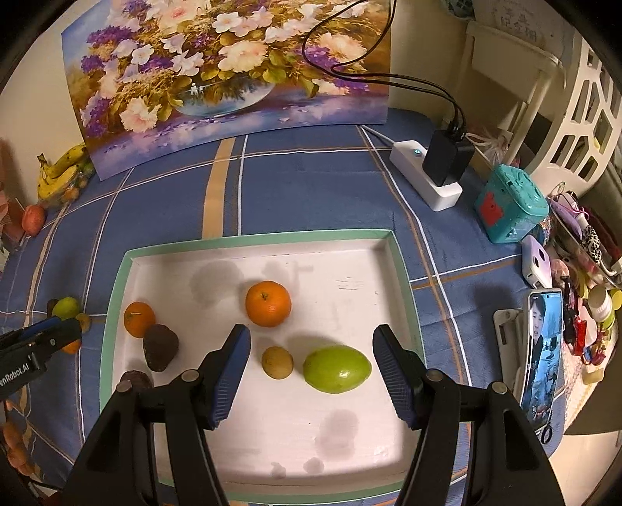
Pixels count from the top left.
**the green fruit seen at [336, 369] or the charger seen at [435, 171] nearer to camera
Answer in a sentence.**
The green fruit is in front.

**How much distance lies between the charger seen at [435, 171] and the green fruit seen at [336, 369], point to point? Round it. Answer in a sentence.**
That's roughly 0.25 meters.

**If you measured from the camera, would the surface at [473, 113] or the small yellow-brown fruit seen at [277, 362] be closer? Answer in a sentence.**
The small yellow-brown fruit seen at [277, 362] is nearer.

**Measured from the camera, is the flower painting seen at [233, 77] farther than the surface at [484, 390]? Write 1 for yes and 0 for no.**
1

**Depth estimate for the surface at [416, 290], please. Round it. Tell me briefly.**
Depth: 0.22 meters.

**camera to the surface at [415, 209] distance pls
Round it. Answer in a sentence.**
I'd say 0.27 meters.

